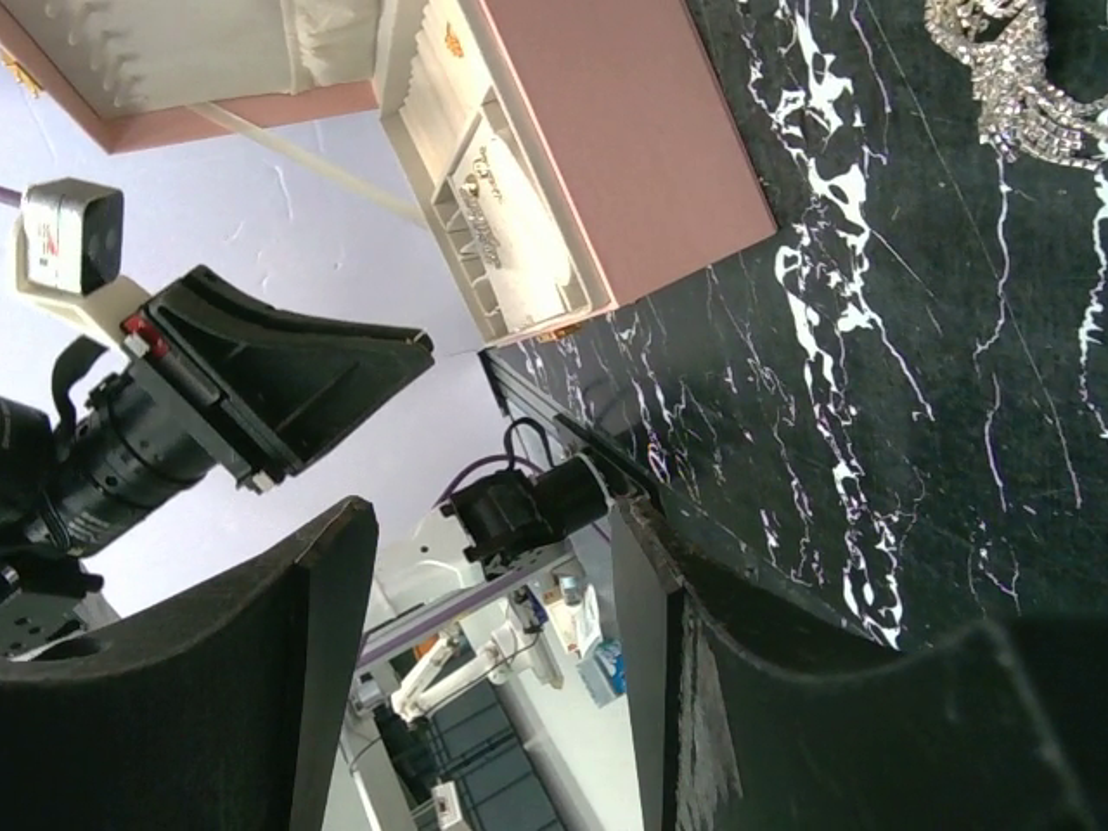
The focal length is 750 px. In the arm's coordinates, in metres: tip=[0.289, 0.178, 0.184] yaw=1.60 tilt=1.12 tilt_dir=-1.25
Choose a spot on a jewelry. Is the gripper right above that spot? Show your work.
Jewelry: pixel (1037, 125)
Spot straight below the gripper: (1106, 205)
Offset right in the picture ≈ -0.025 m
Offset up in the picture ≈ 0.005 m
Picture right, in the arm's axes = (cos(yaw), sin(yaw)) = (cos(1.60), sin(1.60)) = (-0.029, 1.000)
Picture up, in the arm's axes = (-sin(yaw), cos(yaw)) = (-1.000, -0.029)
Move = offset right × picture right + offset up × picture up = -0.025 × (-0.029, 1.000) + 0.005 × (-1.000, -0.029) = (-0.004, -0.025) m
Goal = tip + move = (0.289, 0.178) + (-0.004, -0.025) = (0.285, 0.153) m
Length of the move = √((-0.004)² + (-0.025)²) = 0.025 m
Lined up (within 0.02 m)? 0.025 ≥ 0.02, so no
